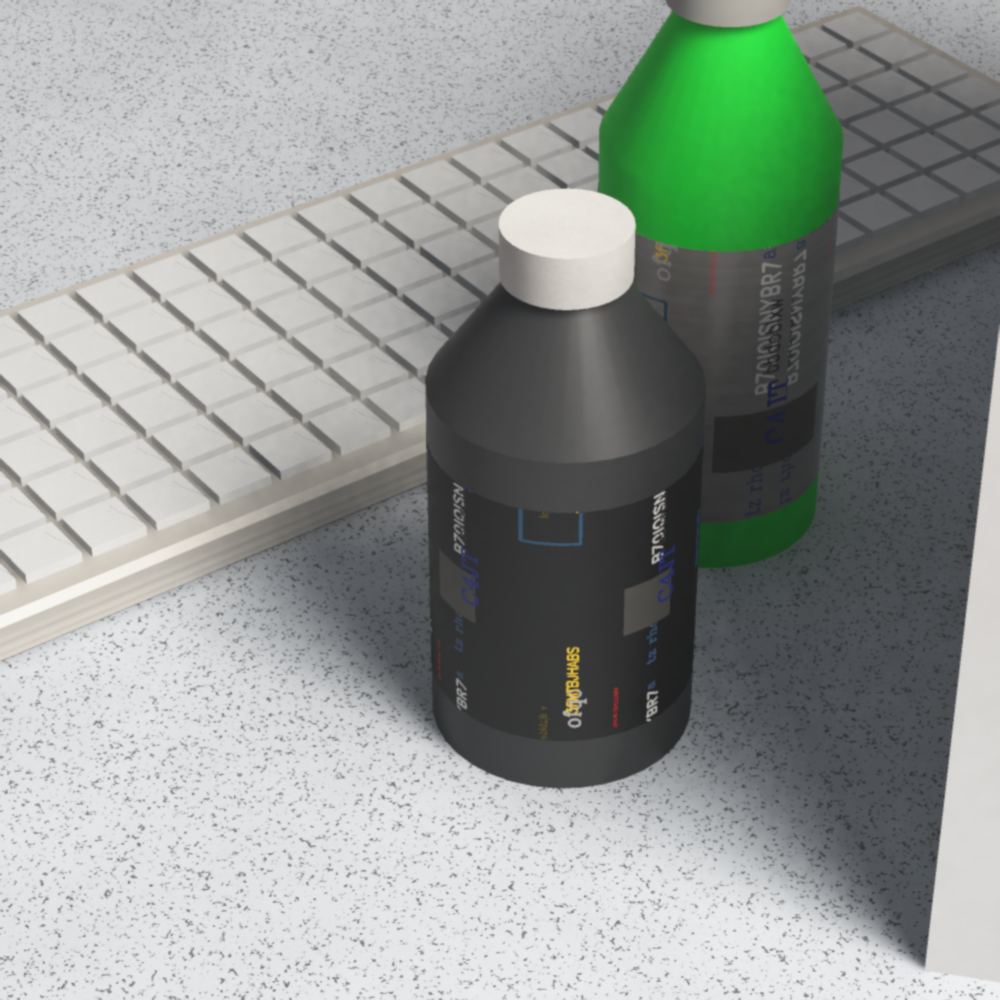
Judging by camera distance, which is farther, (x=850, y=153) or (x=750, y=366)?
(x=850, y=153)

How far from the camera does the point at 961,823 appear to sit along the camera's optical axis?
2.027 ft

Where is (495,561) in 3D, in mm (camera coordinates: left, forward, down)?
(1, 659, 14)

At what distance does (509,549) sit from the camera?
2.149 feet

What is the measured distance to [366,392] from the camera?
80.2cm

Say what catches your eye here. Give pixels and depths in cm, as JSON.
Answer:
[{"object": "keyboard", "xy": [345, 319], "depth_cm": 83.6}]

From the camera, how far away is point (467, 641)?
2.229ft

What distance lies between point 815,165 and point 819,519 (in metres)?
0.116

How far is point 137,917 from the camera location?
0.659m

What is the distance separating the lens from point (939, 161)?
2.959 ft

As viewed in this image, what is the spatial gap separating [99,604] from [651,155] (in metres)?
0.181

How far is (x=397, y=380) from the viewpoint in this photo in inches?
31.77

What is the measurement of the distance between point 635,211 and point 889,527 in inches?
4.92

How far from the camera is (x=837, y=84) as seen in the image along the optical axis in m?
0.943

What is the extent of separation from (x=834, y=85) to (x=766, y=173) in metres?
0.255

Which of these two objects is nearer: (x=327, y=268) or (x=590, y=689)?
(x=590, y=689)

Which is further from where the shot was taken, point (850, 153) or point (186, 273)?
point (850, 153)

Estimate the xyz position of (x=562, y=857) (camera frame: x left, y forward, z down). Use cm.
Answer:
(-1.4, 67.5, 8.3)
